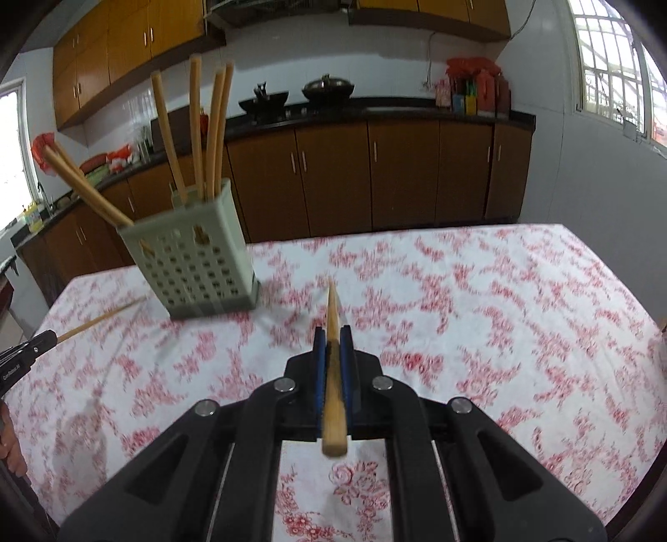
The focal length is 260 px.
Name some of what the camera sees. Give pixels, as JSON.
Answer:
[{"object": "barred window", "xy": [613, 66]}]

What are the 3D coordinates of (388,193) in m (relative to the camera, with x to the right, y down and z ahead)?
(0.318, -0.445, 1.376)

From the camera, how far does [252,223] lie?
1435mm

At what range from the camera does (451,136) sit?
45.89 inches

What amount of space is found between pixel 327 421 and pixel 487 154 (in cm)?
166.3

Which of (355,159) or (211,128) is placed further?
(355,159)

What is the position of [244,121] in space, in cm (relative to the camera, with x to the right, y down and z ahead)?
(-61.0, -105.0, 149.1)

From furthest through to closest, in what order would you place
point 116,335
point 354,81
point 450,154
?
point 354,81 → point 450,154 → point 116,335

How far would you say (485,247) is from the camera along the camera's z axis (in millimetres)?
349

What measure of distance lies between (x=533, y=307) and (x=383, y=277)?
0.657 feet

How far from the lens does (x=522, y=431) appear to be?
136 mm

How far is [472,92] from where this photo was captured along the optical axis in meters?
1.268

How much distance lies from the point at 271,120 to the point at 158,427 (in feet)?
4.683

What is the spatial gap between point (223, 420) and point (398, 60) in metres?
2.033

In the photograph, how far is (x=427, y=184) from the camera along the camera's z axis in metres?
1.342

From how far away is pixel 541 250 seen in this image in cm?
32.8

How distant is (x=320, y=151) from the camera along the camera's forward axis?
3.977ft
